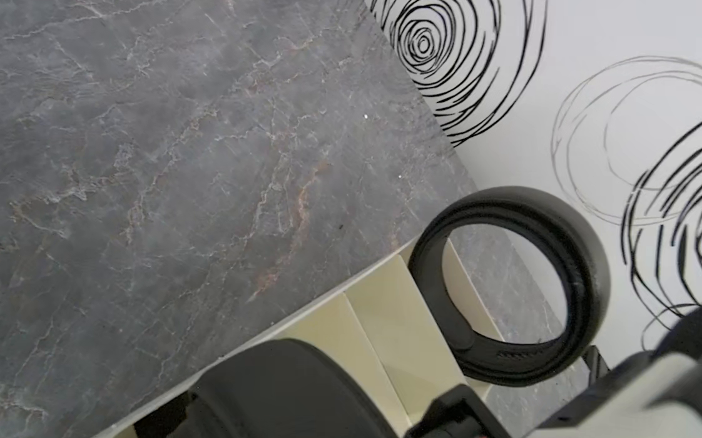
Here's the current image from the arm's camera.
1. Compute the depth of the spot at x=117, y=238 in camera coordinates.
9.4 in
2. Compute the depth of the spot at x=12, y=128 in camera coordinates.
8.9 in
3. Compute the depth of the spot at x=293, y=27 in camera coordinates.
18.5 in
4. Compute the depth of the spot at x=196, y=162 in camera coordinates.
11.9 in
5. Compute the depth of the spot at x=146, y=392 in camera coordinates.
8.2 in
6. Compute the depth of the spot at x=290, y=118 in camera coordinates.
15.7 in
